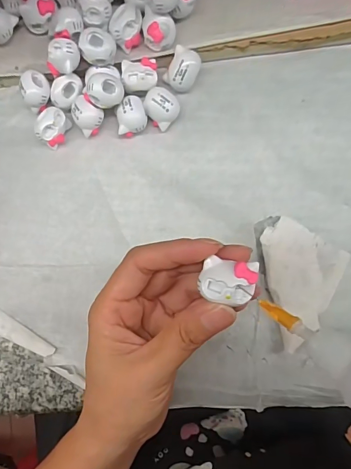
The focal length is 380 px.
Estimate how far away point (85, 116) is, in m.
0.261
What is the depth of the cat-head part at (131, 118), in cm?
26.7
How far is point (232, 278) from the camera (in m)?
0.167
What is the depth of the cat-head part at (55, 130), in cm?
27.4
